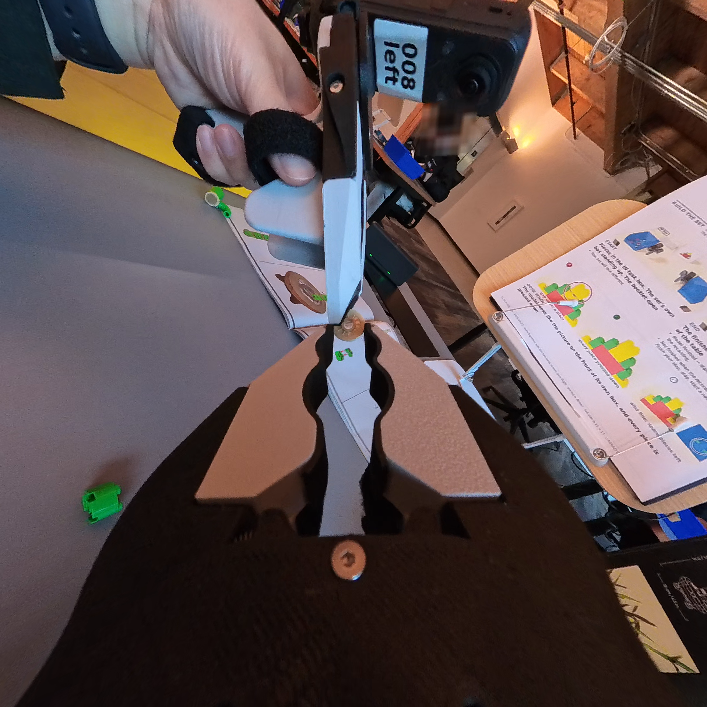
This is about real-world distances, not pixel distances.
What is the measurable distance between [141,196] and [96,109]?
8.1 centimetres

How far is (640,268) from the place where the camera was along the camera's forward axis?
359 millimetres

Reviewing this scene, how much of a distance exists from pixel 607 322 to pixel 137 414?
0.482m

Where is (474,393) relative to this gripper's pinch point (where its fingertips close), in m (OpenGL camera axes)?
(0.230, -0.089, -0.408)

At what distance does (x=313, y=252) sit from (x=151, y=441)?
14.9 centimetres

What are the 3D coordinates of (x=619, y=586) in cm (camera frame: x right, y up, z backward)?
(23.4, -20.4, -26.1)

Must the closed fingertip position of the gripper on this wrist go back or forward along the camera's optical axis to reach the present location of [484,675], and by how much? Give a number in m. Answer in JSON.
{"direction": "back", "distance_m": 0.114}

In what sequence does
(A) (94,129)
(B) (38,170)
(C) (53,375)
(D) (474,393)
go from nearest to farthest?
(C) (53,375) < (B) (38,170) < (A) (94,129) < (D) (474,393)

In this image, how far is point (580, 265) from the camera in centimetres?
38.7

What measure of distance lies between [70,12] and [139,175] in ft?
0.604

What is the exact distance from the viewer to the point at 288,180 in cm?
14.2

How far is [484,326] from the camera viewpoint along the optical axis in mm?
1889

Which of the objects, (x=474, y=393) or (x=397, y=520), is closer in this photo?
(x=397, y=520)

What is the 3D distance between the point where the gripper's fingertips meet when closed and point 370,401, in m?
0.200

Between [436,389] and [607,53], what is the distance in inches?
214.30

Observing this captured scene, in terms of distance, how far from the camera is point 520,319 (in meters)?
0.393

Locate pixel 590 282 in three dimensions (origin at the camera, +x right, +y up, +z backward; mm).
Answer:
(302, 90, -378)

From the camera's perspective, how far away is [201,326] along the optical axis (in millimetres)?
247

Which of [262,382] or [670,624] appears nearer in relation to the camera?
[262,382]

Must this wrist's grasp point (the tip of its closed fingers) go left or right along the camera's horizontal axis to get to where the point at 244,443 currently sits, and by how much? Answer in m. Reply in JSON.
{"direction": "left", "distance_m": 0.026}

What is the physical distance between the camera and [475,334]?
6.367 ft

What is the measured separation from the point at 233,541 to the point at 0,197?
29.3 cm

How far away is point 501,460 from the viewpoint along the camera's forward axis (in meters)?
0.071

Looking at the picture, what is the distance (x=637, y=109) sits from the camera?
4.249 metres

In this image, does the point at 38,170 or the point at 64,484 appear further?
the point at 38,170

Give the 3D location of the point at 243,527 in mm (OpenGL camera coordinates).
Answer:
(-22, -36, -60)

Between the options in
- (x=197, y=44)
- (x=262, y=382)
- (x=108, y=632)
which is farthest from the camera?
(x=197, y=44)
